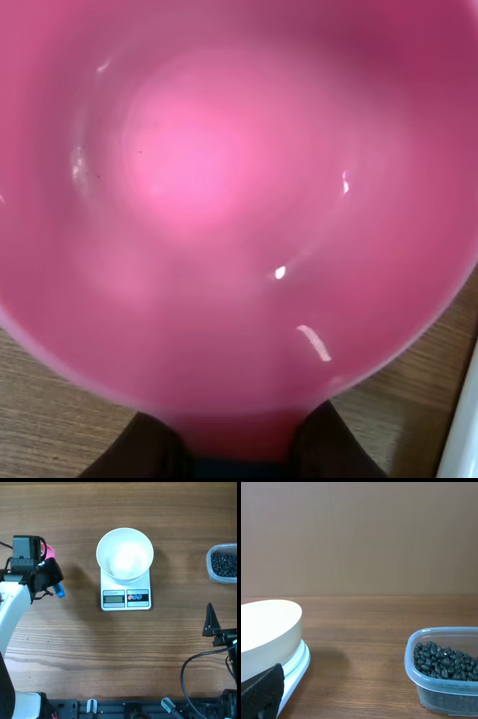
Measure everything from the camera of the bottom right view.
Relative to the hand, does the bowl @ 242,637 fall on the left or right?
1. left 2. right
1

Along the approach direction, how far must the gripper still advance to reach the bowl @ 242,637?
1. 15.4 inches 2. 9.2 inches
2

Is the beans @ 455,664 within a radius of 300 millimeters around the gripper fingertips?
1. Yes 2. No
1

